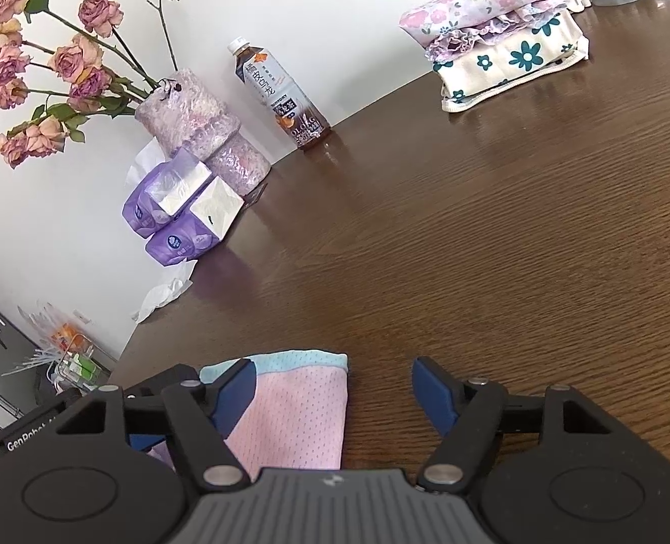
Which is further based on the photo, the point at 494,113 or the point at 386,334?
the point at 494,113

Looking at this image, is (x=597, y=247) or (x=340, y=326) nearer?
(x=597, y=247)

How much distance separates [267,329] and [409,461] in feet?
0.554

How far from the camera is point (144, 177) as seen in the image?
48.9cm

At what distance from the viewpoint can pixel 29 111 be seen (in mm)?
578

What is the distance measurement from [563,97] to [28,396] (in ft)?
9.387

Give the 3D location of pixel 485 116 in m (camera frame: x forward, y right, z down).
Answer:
(0.299, 0.135, -0.140)

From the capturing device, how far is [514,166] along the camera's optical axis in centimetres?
22.8

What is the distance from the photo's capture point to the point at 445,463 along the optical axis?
0.060 metres

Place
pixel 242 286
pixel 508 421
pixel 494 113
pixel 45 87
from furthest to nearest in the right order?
pixel 45 87, pixel 242 286, pixel 494 113, pixel 508 421

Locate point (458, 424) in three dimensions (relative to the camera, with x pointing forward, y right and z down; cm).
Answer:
(7.4, 2.7, 3.3)

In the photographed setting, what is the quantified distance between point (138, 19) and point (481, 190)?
645 millimetres

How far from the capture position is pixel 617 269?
0.133 meters

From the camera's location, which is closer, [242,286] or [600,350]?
[600,350]

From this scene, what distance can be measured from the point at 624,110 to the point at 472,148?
13.0 centimetres

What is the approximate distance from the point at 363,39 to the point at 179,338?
19.26 inches

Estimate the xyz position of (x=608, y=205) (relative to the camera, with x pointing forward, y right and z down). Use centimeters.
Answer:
(15.6, 14.2, -3.5)

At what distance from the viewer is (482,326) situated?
166 mm

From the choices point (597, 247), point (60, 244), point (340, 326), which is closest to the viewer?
point (597, 247)

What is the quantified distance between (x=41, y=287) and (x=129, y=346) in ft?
4.304

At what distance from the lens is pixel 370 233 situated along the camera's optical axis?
0.284 metres

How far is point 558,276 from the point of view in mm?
154

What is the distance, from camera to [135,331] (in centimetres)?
52.9
